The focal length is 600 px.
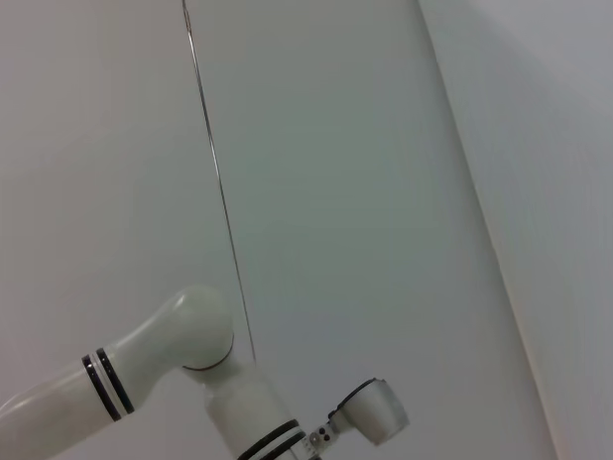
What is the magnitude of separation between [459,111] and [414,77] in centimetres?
8.9

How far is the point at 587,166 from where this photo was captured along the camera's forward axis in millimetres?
698

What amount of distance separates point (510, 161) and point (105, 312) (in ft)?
1.871

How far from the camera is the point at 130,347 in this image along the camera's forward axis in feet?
1.535

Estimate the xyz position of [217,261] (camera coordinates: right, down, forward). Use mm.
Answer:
(-119, 42, 810)

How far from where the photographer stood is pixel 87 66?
85.0 centimetres

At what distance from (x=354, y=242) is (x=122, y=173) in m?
0.331

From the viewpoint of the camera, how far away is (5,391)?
2.379 feet

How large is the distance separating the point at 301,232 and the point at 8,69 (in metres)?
0.453

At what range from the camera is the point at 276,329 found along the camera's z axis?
2.621ft

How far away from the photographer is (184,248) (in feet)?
2.647

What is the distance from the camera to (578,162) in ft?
2.330

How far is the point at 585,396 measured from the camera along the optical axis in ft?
2.477

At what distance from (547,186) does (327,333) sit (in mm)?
341

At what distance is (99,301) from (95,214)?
11.6cm

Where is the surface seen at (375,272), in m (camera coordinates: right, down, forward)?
(0.097, 0.059, 0.842)

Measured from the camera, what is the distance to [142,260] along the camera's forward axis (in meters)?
0.793

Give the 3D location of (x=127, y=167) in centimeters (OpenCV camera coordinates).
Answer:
(-24.2, -8.5, 82.3)
